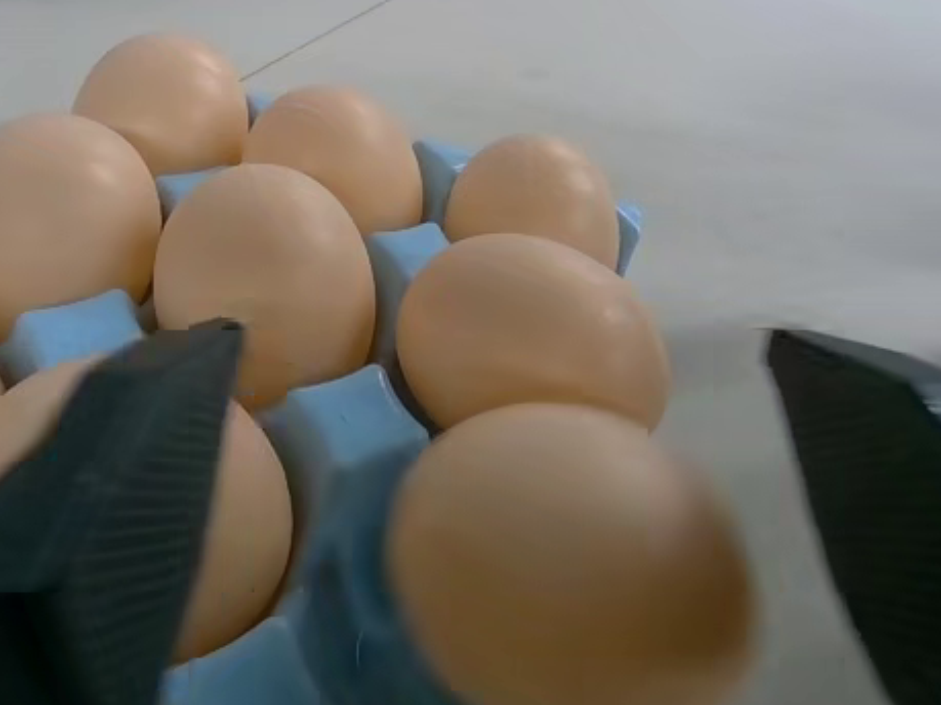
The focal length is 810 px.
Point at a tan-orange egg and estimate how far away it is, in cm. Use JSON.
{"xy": [566, 564], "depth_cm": 8.3}
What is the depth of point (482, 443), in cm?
9.8
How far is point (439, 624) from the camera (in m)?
0.089
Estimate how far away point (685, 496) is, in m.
0.087
